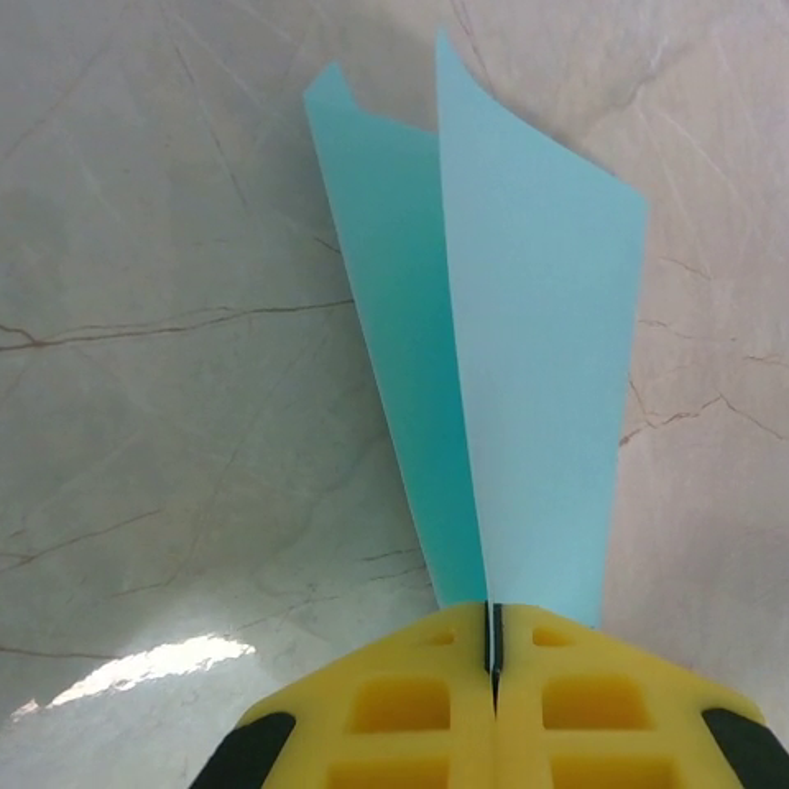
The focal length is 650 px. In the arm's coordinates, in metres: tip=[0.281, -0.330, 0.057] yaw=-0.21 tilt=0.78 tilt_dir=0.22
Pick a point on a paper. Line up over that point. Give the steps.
Paper: pixel (525, 329)
Spot straight below the gripper: (359, 562)
Offset right in the image: about 0.041 m
Offset up in the image: about 0.042 m
Image right, in the arm's axes = (cos(yaw), sin(yaw)) = (cos(-0.21), sin(-0.21)) = (0.978, -0.208)
Image up, in the arm's axes = (-sin(yaw), cos(yaw)) = (0.208, 0.978)
Move = offset right * image right + offset up * image up = 0.041 * (0.978, -0.208) + 0.042 * (0.208, 0.978) = (0.049, 0.033) m
New position = tip + move = (0.281, -0.330) + (0.049, 0.033) = (0.330, -0.297) m
Distance to move = sqrt(0.049^2 + 0.033^2) = 0.059 m
Already lined up (within 0.02 m)? 0.059 >= 0.02, so no
